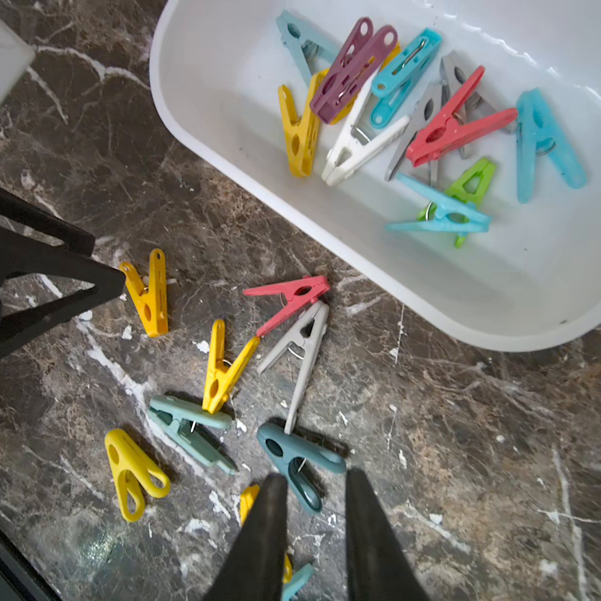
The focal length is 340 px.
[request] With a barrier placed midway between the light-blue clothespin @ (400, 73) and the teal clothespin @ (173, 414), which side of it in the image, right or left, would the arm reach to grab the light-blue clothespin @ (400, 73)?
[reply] right
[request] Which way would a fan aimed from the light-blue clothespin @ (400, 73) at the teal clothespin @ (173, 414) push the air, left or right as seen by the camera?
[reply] left
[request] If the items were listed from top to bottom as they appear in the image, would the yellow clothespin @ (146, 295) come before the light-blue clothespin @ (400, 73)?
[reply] no
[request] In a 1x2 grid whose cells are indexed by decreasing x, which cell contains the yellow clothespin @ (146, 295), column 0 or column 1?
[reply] column 1
